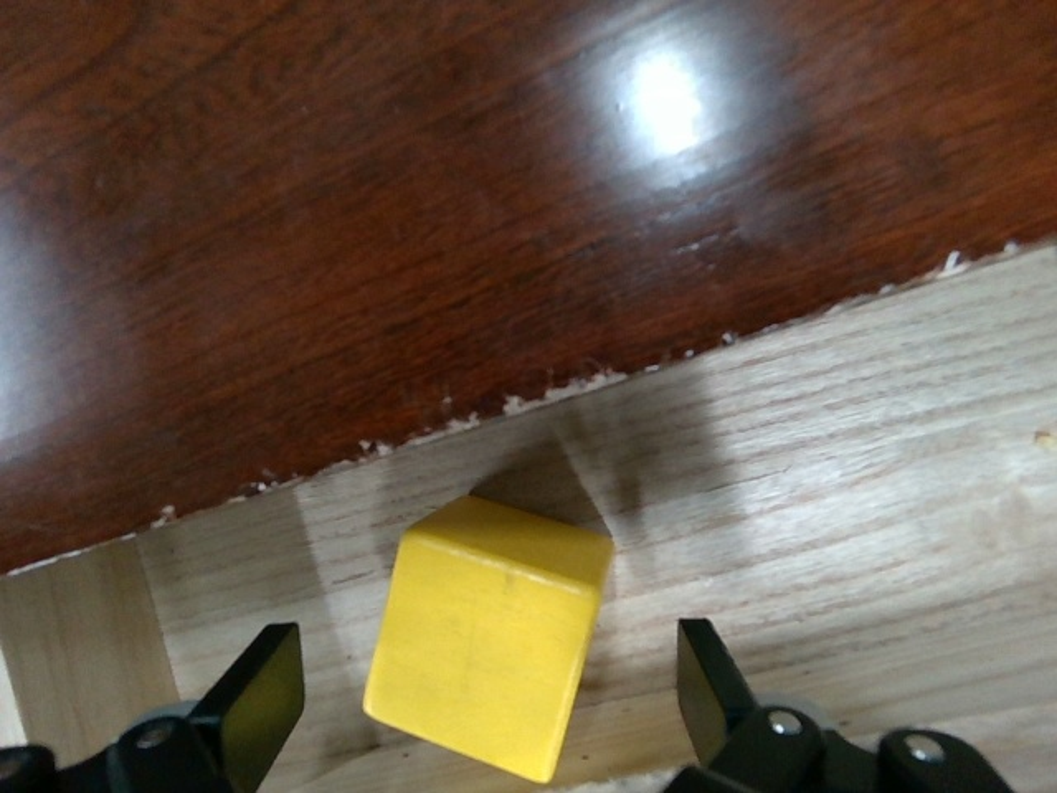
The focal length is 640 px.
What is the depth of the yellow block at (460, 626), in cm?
15.3
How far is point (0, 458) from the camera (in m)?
0.131
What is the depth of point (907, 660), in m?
0.177
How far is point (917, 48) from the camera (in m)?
0.094
